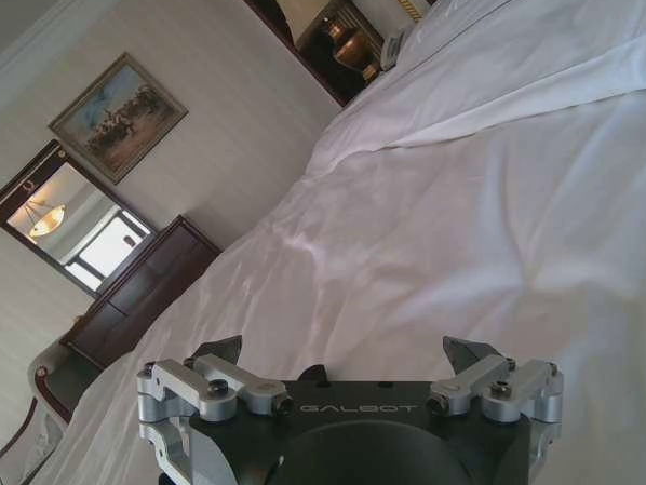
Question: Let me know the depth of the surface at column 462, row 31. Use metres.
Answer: 0.65 metres

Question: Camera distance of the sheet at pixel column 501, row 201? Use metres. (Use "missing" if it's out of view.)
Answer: 0.33 metres

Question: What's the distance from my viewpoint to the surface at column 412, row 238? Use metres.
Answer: 0.40 metres

